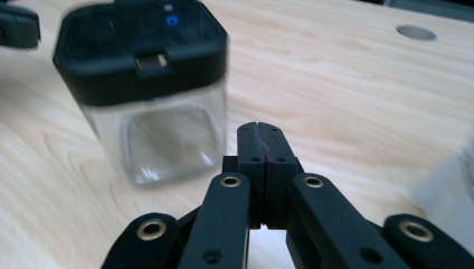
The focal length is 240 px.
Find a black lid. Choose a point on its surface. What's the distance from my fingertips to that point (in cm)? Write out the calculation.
Where the fingertips would meet: at (255, 148), depth ≈ 11.2 cm
Black lid: at (112, 62), depth ≈ 9.5 cm
Forward = object depth - fingertip depth = 9.5 - 11.2 = -1.7 cm
Right of the fingertips ≈ -5.8 cm
Down from the fingertips ≈ -3.5 cm
Total distance = sqrt(forward^2 + right^2 + down^2) = sqrt((-1.7)^2 + (-5.8)^2 + (-3.5)^2) = 7.0 cm
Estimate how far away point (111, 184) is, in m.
0.15
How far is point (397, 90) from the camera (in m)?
0.23
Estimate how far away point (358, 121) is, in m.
0.20
